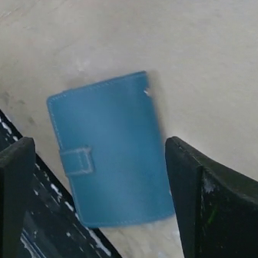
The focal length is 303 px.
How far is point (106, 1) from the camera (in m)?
0.228
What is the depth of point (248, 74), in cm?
19.4
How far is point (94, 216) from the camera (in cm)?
22.0
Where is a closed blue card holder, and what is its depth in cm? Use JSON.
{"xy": [112, 153], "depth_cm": 21.0}
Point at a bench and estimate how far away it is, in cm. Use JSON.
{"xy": [220, 37], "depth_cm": 19.9}
